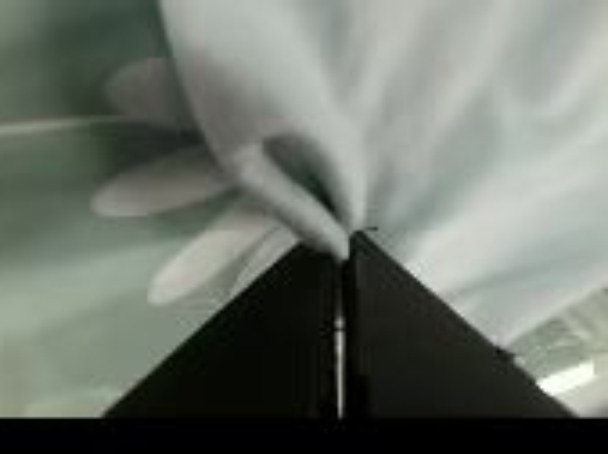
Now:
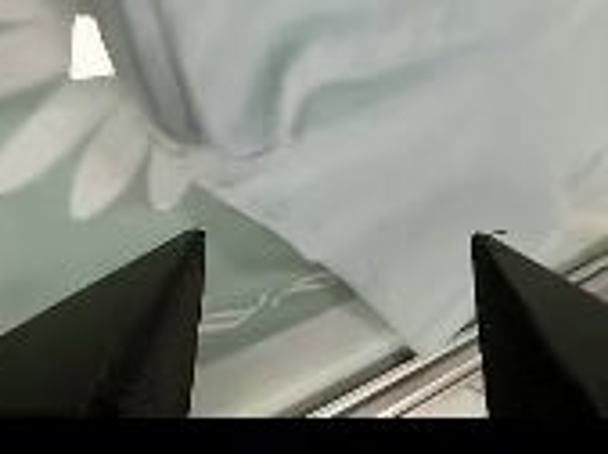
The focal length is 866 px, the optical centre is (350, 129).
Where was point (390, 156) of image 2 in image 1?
[513, 275]
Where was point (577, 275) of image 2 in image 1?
out of view
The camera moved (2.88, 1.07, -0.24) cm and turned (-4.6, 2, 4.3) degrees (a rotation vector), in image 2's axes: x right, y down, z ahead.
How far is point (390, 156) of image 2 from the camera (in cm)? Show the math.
Match in image 1: (513, 275)
Lens distortion: small
With the camera's turn undone = (513, 275) rotated by (4.6, -2, -4.3) degrees = (488, 192)
Parallax in x = 488 - 390 = 98 px
Pixels from centre = 488 - 350 = 138 px
Depth = (focal length × move right - pixels from centre × move ahead) / parallax = (866 × 2.88 - 138 × (-0.24)) / 98 = (2494.08 - (-33.12)) / 98 = 2527.2 / 98 = 25.8 cm
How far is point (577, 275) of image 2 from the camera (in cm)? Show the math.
Match in image 1: out of view, so can't triangulate
Depth ≈ 42.4 cm
